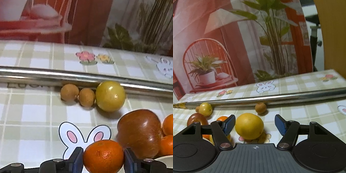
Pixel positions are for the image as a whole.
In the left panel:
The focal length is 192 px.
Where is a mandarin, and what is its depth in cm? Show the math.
Position in the image: (104, 159)
Endpoints: (89, 172), (118, 143)
Size in pixels = √((118 - 89)² + (172 - 143)²) = 41 px
Real size ≈ 3.3 cm
Distance = focal length · real size / size in pixels = 192 · 3.3 / 41 = 15.5 cm
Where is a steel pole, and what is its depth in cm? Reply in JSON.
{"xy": [132, 84], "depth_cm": 32.7}
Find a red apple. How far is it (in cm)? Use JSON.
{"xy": [141, 132], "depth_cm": 22.2}
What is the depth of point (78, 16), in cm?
56.0
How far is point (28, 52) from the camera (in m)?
0.37
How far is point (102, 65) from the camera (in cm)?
39.6
